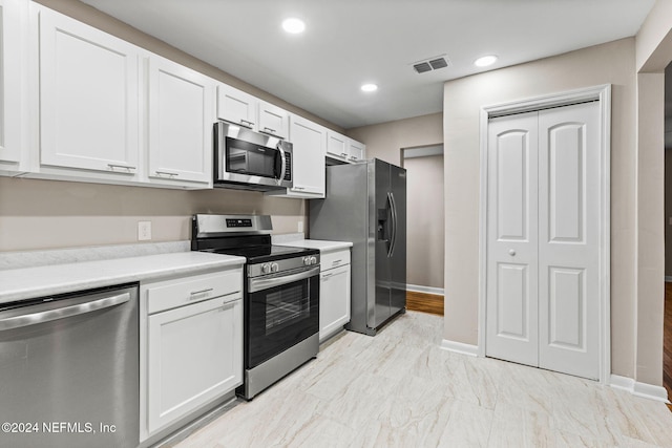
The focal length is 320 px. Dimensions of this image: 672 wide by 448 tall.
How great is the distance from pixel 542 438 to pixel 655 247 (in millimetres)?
1518

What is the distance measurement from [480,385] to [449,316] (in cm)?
71

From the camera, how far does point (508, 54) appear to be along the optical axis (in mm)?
2492

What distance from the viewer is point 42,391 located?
126cm

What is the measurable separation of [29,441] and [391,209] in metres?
3.15

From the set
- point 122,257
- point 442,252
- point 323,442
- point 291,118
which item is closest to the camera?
point 323,442

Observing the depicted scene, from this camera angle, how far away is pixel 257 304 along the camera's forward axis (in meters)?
2.15

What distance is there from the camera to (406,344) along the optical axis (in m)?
3.09

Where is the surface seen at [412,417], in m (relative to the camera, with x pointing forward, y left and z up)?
(1.97, -0.47, -1.19)

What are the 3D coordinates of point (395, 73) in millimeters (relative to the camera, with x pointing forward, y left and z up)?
(2885, -536, 1356)

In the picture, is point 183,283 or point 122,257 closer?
point 183,283

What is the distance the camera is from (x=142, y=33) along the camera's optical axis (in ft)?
7.35

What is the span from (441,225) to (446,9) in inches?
139

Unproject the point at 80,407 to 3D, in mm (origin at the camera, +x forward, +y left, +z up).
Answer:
(1370, 1097, -788)

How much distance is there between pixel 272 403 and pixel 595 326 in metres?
2.43

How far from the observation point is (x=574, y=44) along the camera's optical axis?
92.8 inches

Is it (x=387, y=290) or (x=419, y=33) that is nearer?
(x=419, y=33)

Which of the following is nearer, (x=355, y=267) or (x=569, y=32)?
(x=569, y=32)

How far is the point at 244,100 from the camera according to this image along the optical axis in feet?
8.38

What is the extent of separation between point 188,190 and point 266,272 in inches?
37.6

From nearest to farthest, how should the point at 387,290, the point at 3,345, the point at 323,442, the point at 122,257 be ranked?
the point at 3,345 → the point at 323,442 → the point at 122,257 → the point at 387,290

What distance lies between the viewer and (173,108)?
82.1 inches

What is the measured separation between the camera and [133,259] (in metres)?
2.01
